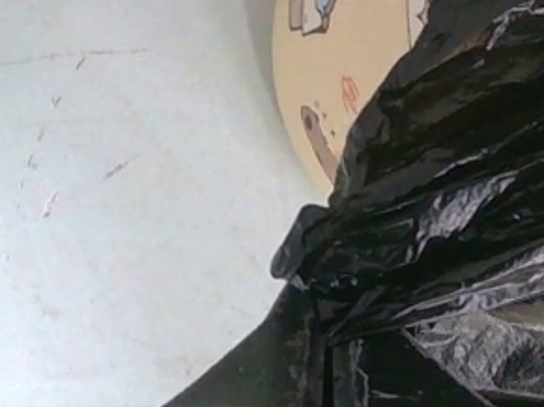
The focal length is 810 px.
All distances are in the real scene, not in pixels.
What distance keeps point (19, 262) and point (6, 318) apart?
0.023 metres

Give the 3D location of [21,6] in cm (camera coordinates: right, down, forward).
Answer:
(-10.1, -8.1, 33.4)

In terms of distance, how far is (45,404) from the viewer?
348mm

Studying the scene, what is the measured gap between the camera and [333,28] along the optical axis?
0.936 ft

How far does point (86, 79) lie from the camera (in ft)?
1.135

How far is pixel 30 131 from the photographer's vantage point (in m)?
0.339

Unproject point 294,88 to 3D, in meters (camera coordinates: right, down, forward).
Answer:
(0.010, -0.048, 0.332)

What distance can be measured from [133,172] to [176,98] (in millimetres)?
38

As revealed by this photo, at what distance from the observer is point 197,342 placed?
37.3 cm

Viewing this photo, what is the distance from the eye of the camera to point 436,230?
11.6cm

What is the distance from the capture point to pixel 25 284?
342 mm

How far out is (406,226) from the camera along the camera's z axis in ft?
0.382

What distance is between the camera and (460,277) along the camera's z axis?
0.386ft

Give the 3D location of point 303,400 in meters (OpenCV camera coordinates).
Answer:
(0.004, 0.020, 0.083)

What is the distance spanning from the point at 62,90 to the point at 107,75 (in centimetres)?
2.0
